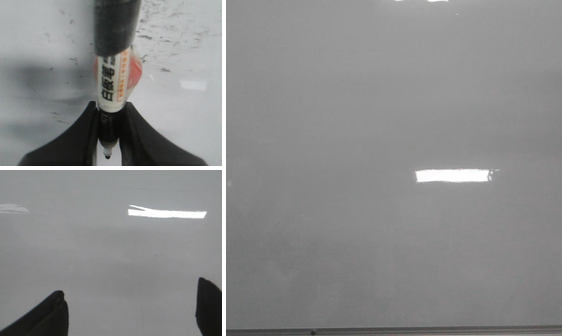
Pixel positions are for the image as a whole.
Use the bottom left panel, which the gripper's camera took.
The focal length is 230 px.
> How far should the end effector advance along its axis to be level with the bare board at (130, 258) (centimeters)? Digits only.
21.9
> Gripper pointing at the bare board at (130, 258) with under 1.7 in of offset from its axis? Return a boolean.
false
